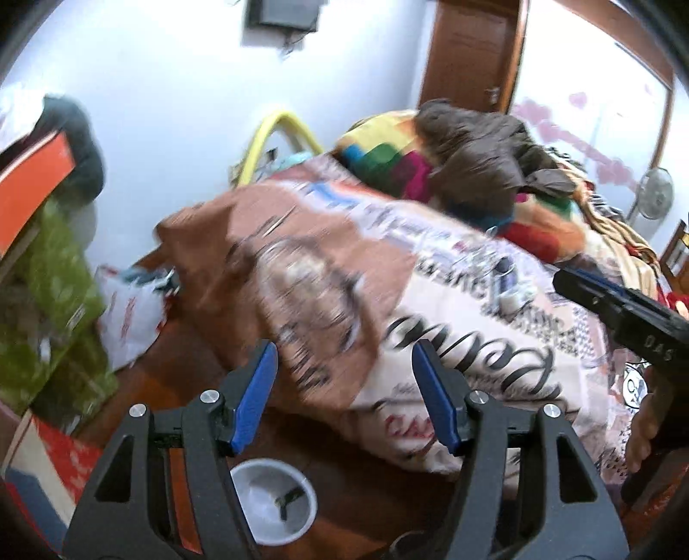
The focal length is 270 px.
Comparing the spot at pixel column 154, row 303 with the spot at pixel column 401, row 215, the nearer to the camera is the spot at pixel column 401, row 215.
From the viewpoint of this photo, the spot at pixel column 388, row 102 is 81.0 inches away.
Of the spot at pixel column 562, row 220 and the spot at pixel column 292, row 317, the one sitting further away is the spot at pixel column 562, row 220.
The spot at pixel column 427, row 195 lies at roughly 26.4 inches from the camera.
